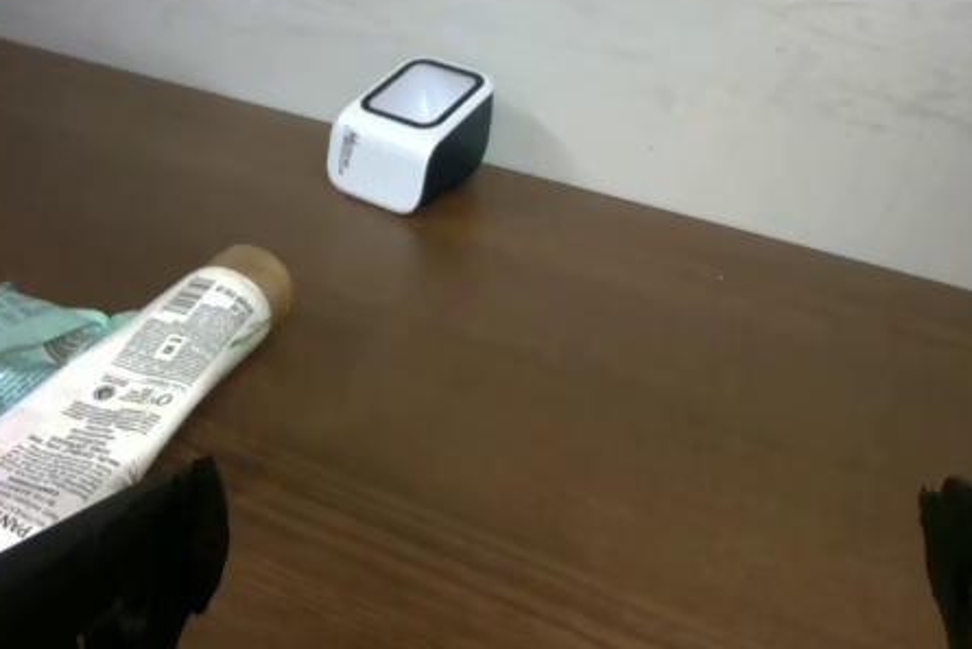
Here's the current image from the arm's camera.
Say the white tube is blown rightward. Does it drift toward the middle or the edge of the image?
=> the middle
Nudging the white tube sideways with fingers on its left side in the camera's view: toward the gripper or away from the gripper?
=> toward the gripper
